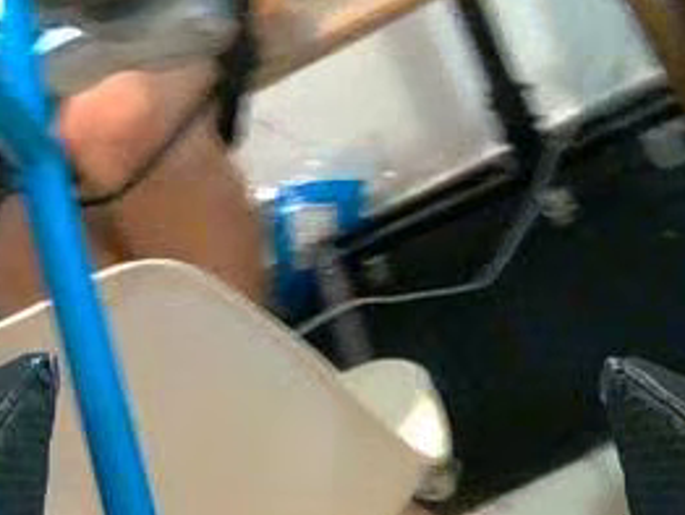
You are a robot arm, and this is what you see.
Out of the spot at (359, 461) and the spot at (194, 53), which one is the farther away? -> the spot at (359, 461)
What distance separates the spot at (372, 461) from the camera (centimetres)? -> 82.8 cm
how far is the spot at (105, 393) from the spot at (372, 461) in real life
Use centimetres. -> 70.2 cm
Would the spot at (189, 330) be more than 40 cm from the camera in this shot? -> yep
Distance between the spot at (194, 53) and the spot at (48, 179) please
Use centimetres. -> 18.2 cm
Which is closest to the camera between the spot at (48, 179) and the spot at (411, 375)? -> the spot at (48, 179)
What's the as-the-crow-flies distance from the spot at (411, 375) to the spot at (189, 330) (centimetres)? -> 31.0 cm
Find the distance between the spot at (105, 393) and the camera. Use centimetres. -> 14.3 cm
